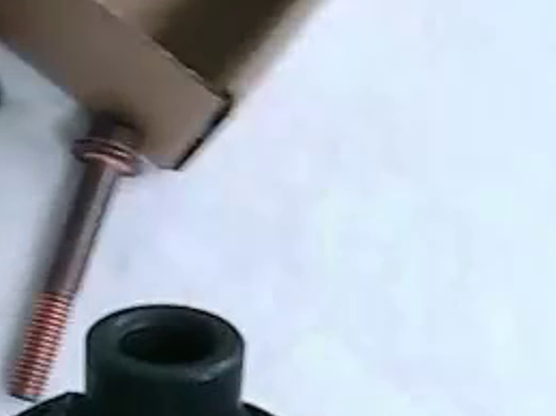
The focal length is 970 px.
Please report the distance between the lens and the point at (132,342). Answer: About 13.3 cm.
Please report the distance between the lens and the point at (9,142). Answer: About 24.8 cm.
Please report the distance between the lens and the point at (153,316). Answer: About 13.6 cm.
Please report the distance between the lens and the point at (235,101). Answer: About 23.0 cm.
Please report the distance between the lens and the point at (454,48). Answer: About 30.0 cm.
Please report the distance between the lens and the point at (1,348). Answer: About 23.4 cm.
